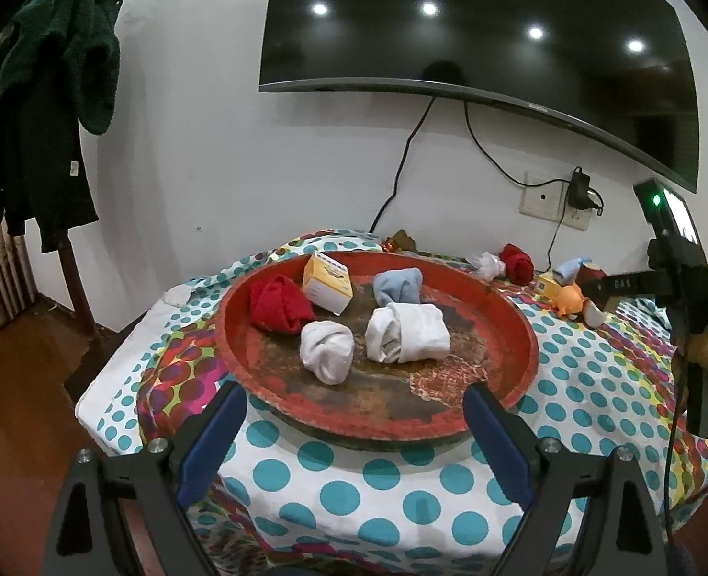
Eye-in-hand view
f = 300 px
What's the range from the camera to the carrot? I don't see any carrot in this image.
Checking: how far is the pale socket plate at (545, 198) from my camera right now? around 47.7 cm
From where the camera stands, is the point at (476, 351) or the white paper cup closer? There isn't a white paper cup in this view.
What's the range from the camera to the black adapter? around 40.9 cm
